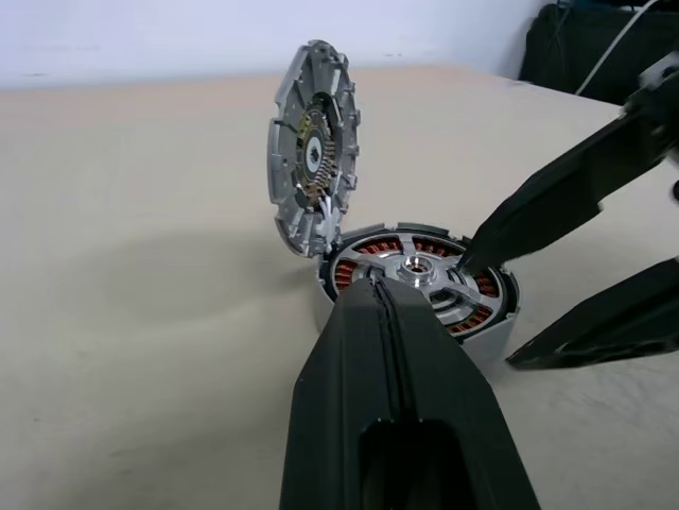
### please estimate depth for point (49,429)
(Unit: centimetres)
15.0

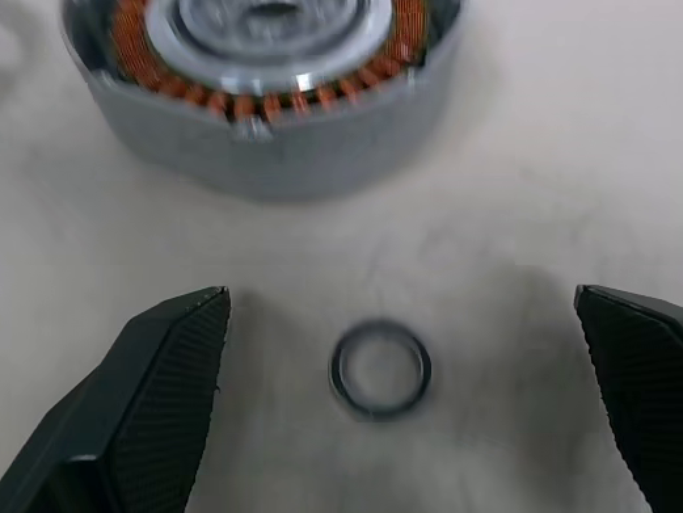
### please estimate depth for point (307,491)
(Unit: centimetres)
9.0

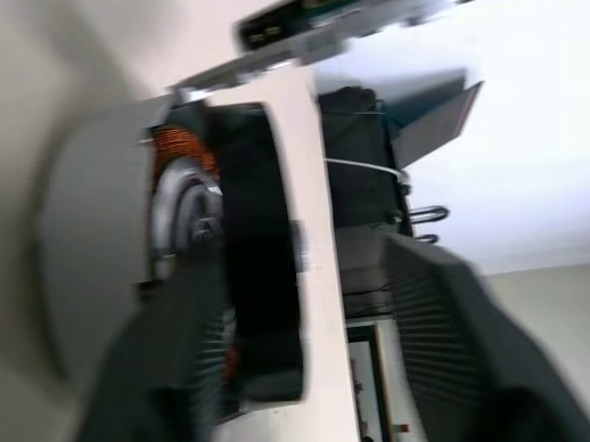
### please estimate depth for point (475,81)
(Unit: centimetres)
97.4

